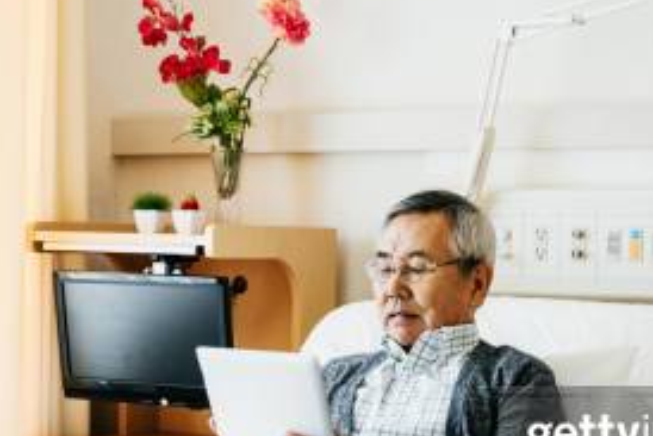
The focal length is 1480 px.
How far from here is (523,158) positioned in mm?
3001

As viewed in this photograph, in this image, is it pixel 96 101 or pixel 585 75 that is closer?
pixel 585 75

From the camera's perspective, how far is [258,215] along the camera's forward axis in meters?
3.33

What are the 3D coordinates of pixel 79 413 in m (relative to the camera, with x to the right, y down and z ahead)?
(-0.54, 0.43, 3.25)

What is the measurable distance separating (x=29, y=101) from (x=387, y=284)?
1.18 meters

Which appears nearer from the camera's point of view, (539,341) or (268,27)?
(539,341)

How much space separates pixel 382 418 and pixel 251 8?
1.34 m

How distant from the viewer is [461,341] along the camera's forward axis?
2.31 m

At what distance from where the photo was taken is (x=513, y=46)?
9.96 feet

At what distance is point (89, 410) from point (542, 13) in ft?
4.38

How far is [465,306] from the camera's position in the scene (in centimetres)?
233

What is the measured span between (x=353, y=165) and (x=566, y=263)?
56 cm

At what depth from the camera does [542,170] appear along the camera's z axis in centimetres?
298

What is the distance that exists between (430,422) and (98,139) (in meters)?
1.54

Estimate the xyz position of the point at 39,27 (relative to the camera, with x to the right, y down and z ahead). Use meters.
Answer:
(-0.61, -0.41, 3.20)

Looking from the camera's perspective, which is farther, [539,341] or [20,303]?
[20,303]

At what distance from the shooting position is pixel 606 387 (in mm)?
2416

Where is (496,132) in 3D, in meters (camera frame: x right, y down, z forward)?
(0.35, -0.17, 3.02)

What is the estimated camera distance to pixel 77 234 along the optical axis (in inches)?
121

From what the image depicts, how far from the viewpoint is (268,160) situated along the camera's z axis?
332cm

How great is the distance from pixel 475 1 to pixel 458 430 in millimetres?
1175
